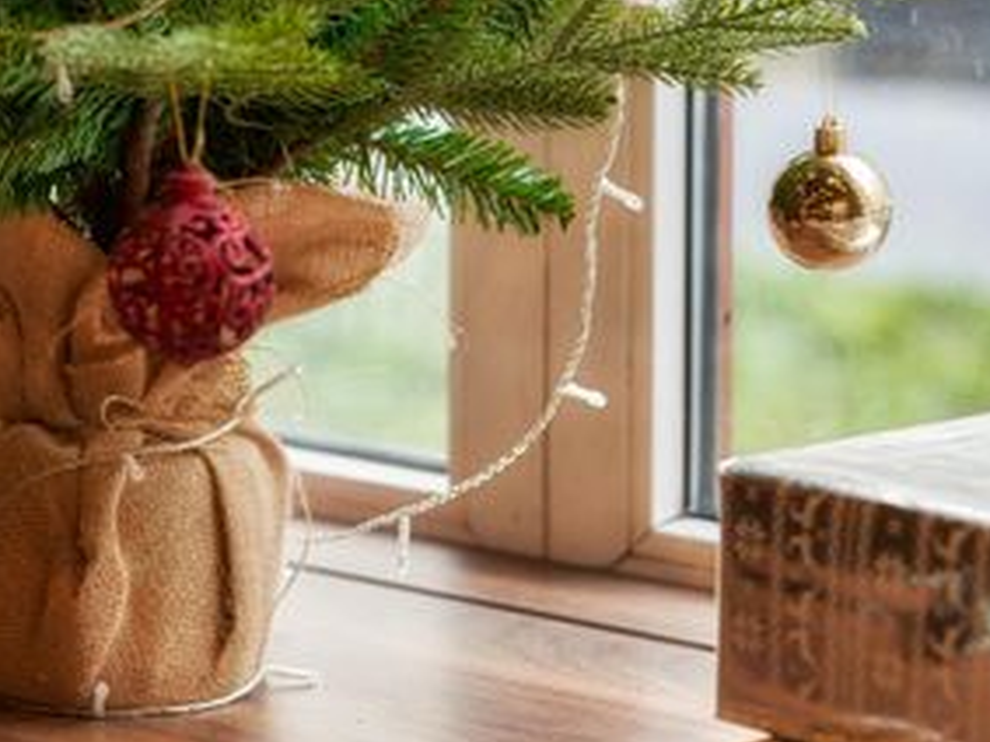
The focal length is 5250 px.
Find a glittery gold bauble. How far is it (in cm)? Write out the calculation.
Position in the image: (830, 204)
Endpoints: (827, 267), (834, 120)
Span in the image = √((834 − 827)² + (267 − 120)²) = 147 px
Actual span ≈ 5.7 cm
Depth = focal length × actual span / span in the image = 5250 × 5.7 / 147 = 203.6 cm
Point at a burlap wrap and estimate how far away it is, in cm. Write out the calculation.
Position in the image: (120, 474)
Endpoints: (36, 705), (253, 187)
Span in the image = √((253 − 36)² + (705 − 187)²) = 562 px
Actual span ≈ 22.5 cm
Depth = focal length × actual span / span in the image = 5250 × 22.5 / 562 = 210.2 cm
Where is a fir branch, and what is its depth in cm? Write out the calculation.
Position in the image: (211, 64)
Endpoints: (43, 57), (372, 82)
Span in the image = √((372 − 43)² + (82 − 57)²) = 330 px
Actual span ≈ 11.8 cm
Depth = focal length × actual span / span in the image = 5250 × 11.8 / 330 = 187.7 cm
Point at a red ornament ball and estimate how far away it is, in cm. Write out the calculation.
Position in the image: (190, 274)
Endpoints: (183, 169), (197, 362)
Span in the image = √((197 − 183)² + (362 − 169)²) = 194 px
Actual span ≈ 6.8 cm
Depth = focal length × actual span / span in the image = 5250 × 6.8 / 194 = 184.0 cm
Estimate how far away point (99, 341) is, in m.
2.078
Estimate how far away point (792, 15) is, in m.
2.048
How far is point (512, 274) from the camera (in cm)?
240.4
